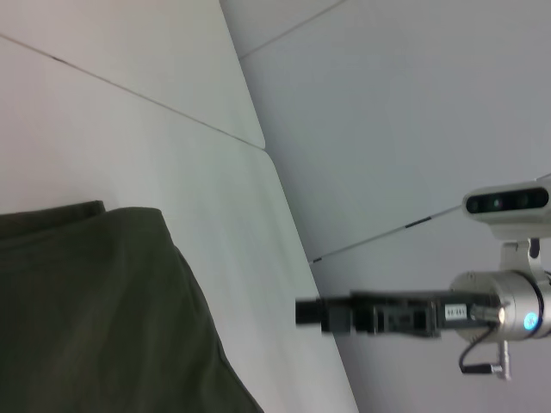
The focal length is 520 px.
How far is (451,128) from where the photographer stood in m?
0.798

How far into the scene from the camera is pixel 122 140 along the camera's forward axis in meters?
0.499

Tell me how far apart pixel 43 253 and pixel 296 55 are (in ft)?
2.241

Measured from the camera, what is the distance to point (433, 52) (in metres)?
0.810

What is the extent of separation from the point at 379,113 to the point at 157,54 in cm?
37.3

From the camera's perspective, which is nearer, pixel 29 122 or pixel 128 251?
pixel 128 251

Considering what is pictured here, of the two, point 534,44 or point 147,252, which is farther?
point 534,44

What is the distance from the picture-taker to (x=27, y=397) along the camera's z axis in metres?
0.252

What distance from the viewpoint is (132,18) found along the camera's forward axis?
0.616 m

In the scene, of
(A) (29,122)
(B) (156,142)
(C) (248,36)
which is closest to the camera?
(A) (29,122)

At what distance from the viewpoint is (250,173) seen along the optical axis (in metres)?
0.769

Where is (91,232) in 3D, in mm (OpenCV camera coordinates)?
(-111, 14, 329)

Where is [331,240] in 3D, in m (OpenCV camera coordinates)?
(0.101, 0.051, 0.868)

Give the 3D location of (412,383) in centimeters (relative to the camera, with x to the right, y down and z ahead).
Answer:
(21.9, 26.7, 81.2)

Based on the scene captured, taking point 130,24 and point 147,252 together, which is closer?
point 147,252

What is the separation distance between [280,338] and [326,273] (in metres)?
0.243

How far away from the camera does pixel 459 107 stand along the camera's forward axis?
2.604ft

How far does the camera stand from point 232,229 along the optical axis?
25.25 inches

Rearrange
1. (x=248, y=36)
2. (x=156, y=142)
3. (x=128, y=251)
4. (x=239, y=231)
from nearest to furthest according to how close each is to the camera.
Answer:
1. (x=128, y=251)
2. (x=156, y=142)
3. (x=239, y=231)
4. (x=248, y=36)

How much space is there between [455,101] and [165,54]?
43.2 cm

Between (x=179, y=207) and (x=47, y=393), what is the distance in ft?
0.982

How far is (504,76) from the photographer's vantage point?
30.31 inches

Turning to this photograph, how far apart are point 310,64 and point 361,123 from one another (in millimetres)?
138
